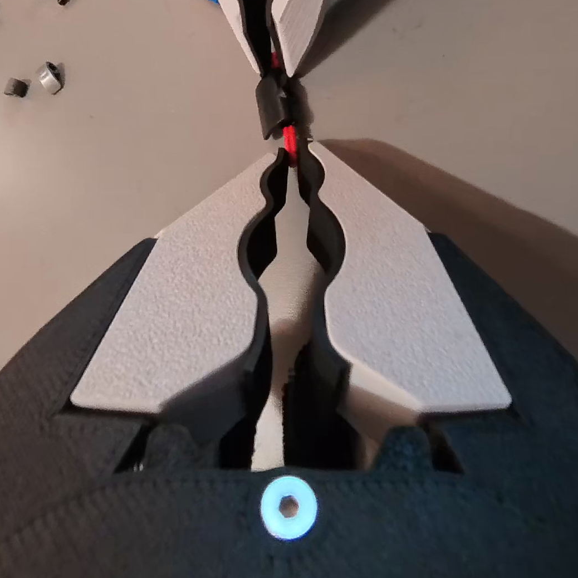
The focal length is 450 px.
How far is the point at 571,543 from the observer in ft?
0.174

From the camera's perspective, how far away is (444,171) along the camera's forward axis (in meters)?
0.131

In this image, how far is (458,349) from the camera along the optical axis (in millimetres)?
74

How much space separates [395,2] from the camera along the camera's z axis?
0.138 meters

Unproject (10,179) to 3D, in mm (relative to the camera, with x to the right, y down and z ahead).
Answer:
(-138, -57, 218)

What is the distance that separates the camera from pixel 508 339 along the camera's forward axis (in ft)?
0.248

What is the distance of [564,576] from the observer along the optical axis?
0.051 m

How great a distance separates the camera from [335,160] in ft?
0.377

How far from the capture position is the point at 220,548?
0.173 ft

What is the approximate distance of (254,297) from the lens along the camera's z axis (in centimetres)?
8.2
